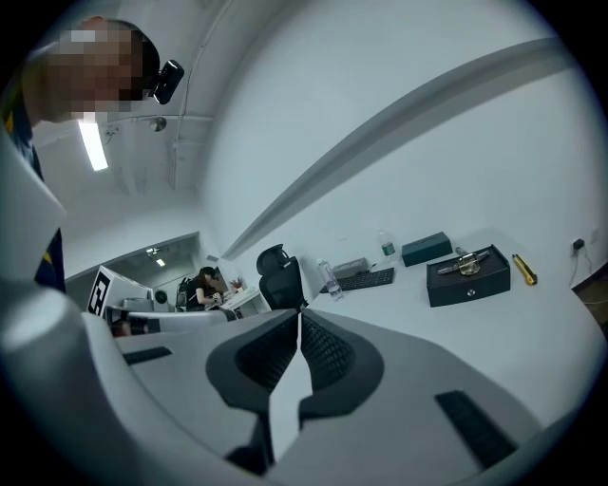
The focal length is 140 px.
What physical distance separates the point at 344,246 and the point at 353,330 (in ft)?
3.188

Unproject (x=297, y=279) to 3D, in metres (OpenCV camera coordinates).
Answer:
(-0.039, 0.343, 1.209)

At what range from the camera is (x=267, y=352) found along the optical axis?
67 millimetres

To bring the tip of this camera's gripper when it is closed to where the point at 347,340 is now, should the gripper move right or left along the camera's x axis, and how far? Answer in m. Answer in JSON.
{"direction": "right", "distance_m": 0.029}

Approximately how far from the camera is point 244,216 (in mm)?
1478

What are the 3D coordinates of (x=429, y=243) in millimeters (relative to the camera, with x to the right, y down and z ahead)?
(617, 19, 565)

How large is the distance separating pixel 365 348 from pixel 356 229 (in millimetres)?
924

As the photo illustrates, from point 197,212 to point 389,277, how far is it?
10.701 feet

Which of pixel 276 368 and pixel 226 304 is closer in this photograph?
pixel 276 368

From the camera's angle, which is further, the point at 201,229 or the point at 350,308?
the point at 201,229

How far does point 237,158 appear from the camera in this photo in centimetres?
127.9

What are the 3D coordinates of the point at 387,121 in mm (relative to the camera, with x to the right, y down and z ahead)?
(442, -620, 562)

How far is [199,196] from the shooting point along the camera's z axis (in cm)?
243.5

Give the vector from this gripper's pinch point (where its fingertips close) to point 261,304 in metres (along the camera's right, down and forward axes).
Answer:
(-0.660, 1.012, 2.104)

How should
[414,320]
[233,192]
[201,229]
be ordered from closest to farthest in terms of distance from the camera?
[414,320] → [233,192] → [201,229]

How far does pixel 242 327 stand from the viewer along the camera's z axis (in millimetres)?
71

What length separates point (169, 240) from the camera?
2072mm

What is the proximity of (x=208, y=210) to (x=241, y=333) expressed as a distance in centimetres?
280.2

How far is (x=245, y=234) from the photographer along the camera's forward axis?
1.721 metres

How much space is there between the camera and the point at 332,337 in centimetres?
6.8

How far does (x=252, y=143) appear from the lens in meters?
1.077

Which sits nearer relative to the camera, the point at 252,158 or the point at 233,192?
the point at 252,158

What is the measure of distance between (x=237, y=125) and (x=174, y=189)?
2.220 metres

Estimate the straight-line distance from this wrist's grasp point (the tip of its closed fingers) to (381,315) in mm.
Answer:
473

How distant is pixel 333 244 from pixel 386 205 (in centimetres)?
45.6

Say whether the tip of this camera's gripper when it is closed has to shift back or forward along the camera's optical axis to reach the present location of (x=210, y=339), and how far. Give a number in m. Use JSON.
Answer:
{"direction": "back", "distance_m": 0.054}

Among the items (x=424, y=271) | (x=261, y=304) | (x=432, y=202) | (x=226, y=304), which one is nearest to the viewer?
(x=424, y=271)
